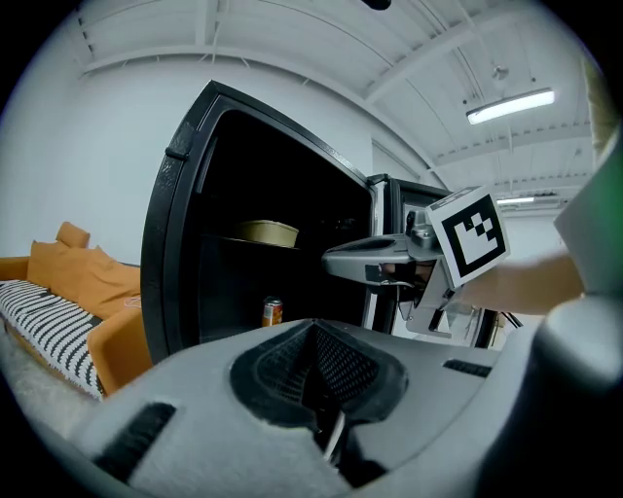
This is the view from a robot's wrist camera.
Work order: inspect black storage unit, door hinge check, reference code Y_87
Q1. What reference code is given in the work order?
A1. The reference code is Y_87.

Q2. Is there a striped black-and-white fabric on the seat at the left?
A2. Yes, there is.

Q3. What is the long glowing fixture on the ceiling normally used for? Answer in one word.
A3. Lighting

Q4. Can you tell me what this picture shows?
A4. A wide-angle view from a gripper shows an open black cabinet-like appliance holding a pale round container and a small can, with an orange sofa to the left in a white room.

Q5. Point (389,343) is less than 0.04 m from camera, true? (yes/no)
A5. no

